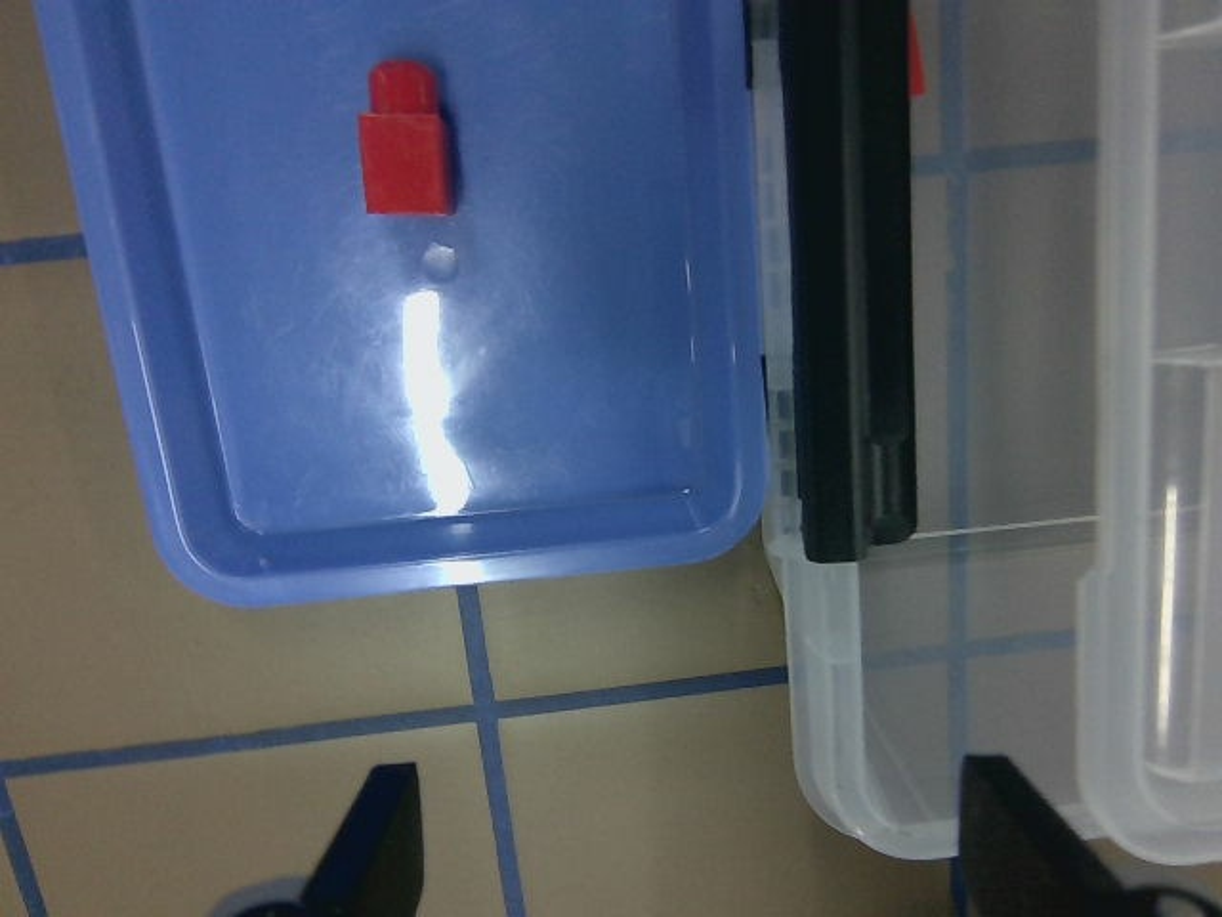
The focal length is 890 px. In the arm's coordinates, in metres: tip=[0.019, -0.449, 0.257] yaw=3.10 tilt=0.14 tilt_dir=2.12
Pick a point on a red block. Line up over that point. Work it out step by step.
Red block: pixel (405, 142)
Where the gripper would land: (602, 462)
Offset right in the image ≈ -0.074 m
Offset up in the image ≈ 0.137 m
Image right, in the arm's axes = (cos(yaw), sin(yaw)) = (cos(3.10), sin(3.10)) = (-0.999, 0.042)
Image up, in the arm's axes = (-sin(yaw), cos(yaw)) = (-0.042, -0.999)
Move = offset right * image right + offset up * image up = -0.074 * (-0.999, 0.042) + 0.137 * (-0.042, -0.999) = (0.068, -0.140) m
Target = tip + move = (0.019, -0.449) + (0.068, -0.140) = (0.087, -0.589) m
Length of the move = sqrt(0.068^2 + (-0.140)^2) = 0.156 m
Lined up before moving (within 0.02 m)? 0.156 >= 0.02, so no
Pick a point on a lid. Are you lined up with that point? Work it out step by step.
Lid: pixel (499, 390)
Where the gripper would land: (602, 462)
Offset right in the image ≈ -0.046 m
Offset up in the image ≈ 0.035 m
Image right, in the arm's axes = (cos(yaw), sin(yaw)) = (cos(3.10), sin(3.10)) = (-0.999, 0.042)
Image up, in the arm's axes = (-sin(yaw), cos(yaw)) = (-0.042, -0.999)
Move = offset right * image right + offset up * image up = -0.046 * (-0.999, 0.042) + 0.035 * (-0.042, -0.999) = (0.044, -0.037) m
Target = tip + move = (0.019, -0.449) + (0.044, -0.037) = (0.063, -0.486) m
Length of the move = sqrt(0.044^2 + (-0.037)^2) = 0.057 m
Lined up (within 0.02 m)? 0.057 >= 0.02, so no
